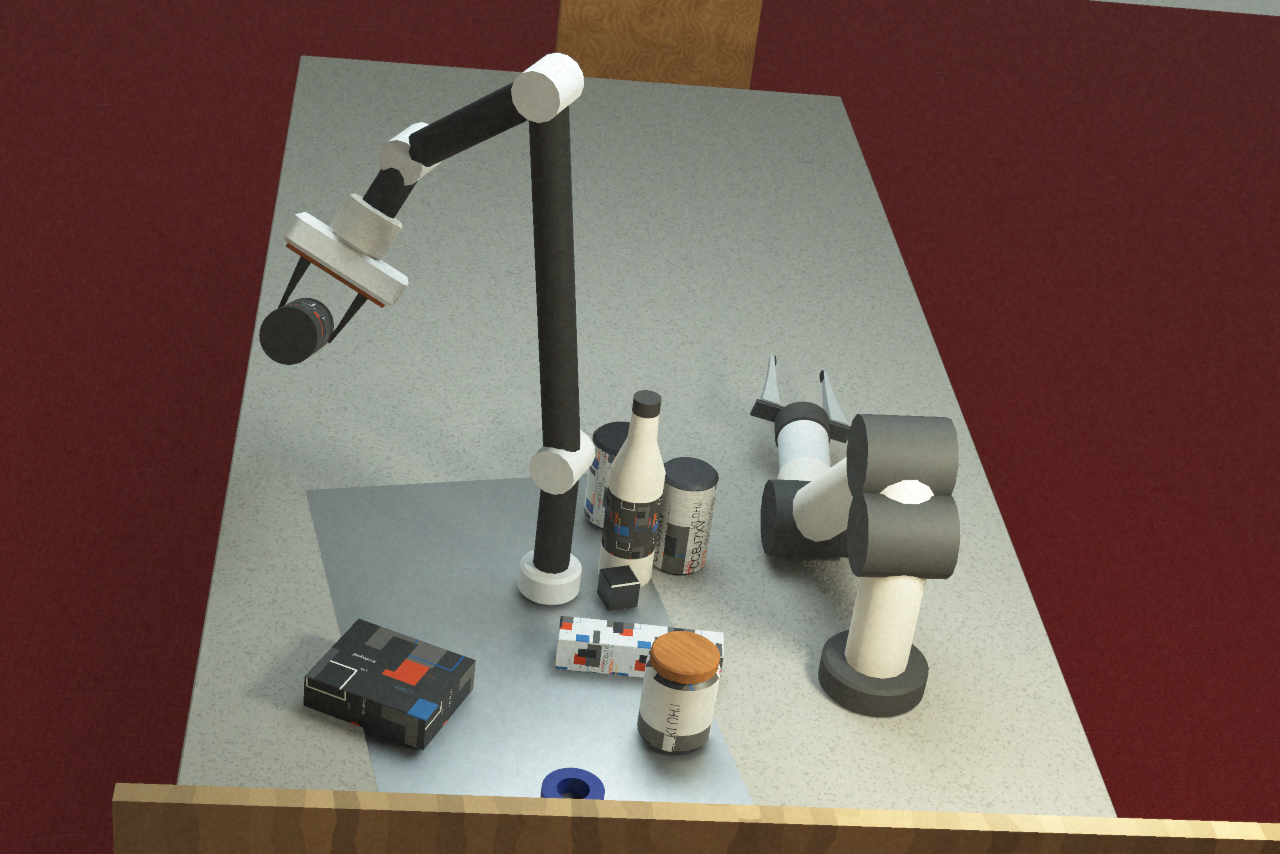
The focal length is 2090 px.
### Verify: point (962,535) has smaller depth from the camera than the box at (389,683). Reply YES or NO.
NO.

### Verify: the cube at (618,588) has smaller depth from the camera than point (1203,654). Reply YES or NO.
YES.

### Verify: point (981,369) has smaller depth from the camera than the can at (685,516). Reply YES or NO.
NO.

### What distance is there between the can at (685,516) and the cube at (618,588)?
0.11 metres.

